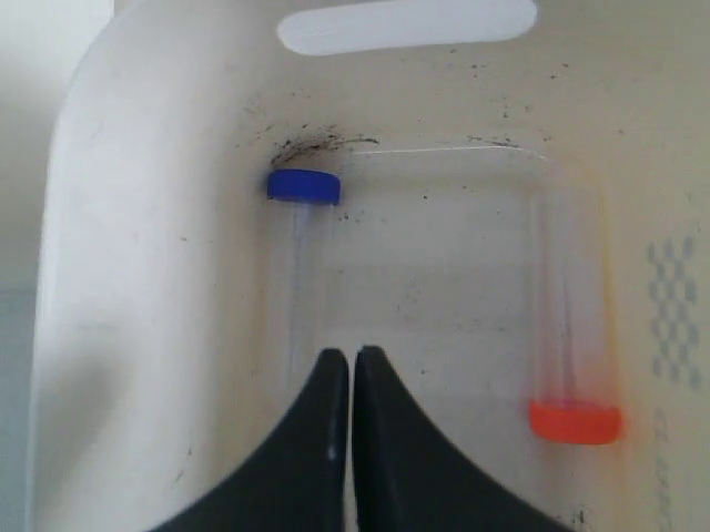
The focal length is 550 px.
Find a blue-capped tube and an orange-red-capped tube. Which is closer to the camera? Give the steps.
Blue-capped tube: at (302, 186), depth: about 24.9 cm
Orange-red-capped tube: at (574, 421), depth: about 22.0 cm
Comparison: 22.0 < 24.9
Closer: orange-red-capped tube
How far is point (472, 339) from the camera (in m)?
0.252
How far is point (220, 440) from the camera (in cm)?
24.1
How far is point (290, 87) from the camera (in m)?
0.212
